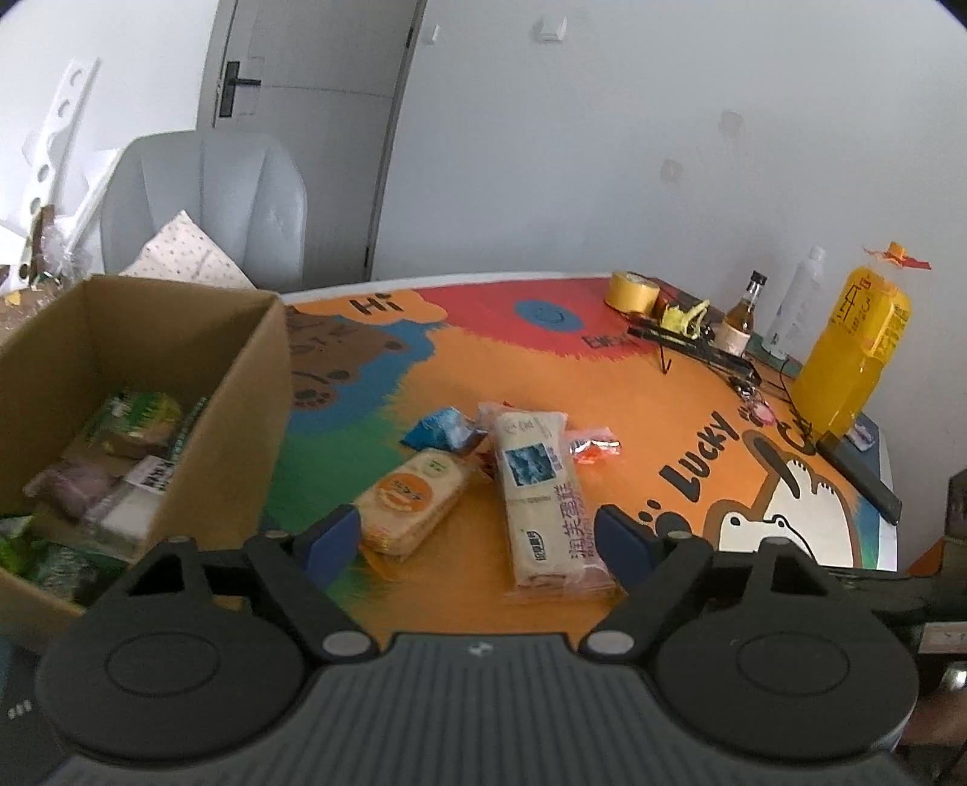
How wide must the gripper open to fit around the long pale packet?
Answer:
4.5cm.
